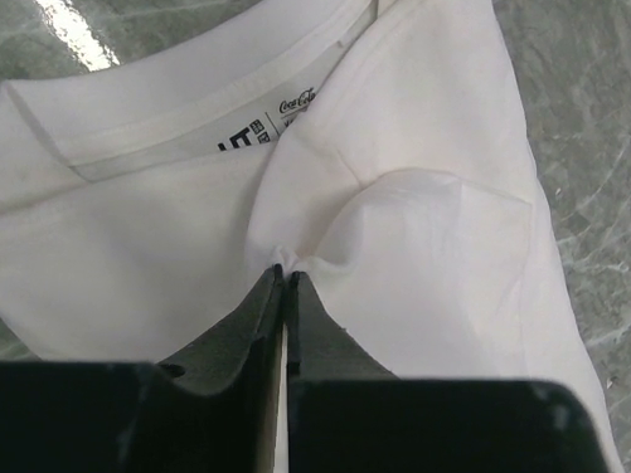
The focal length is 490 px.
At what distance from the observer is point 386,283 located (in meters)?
0.23

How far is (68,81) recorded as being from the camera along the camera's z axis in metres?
0.16

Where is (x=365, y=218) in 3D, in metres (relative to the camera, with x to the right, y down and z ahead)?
(0.022, -0.008, 0.214)

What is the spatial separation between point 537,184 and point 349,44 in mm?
135

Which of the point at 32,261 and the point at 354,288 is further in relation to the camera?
the point at 354,288

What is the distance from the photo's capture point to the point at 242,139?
0.19 meters

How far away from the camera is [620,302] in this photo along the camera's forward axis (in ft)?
1.18

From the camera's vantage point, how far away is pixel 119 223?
175 millimetres

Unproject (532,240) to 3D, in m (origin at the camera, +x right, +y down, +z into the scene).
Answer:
(0.121, 0.002, 0.276)

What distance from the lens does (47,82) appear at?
0.16 meters

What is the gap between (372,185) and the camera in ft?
0.72

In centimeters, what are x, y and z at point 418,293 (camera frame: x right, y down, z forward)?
(5.0, 2.8, 24.1)

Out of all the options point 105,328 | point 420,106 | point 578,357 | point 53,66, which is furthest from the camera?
point 578,357

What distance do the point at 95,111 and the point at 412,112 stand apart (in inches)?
5.18

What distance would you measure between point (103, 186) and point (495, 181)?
0.18m

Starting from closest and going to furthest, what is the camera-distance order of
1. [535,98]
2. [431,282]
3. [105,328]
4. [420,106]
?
[105,328] < [420,106] < [431,282] < [535,98]

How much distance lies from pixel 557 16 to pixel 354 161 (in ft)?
0.50

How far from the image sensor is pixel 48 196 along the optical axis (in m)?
0.16

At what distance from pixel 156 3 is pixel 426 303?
17.7 cm

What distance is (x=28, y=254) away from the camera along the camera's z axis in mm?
163

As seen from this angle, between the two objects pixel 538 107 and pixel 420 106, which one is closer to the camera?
pixel 420 106

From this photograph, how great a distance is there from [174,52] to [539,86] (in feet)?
0.66
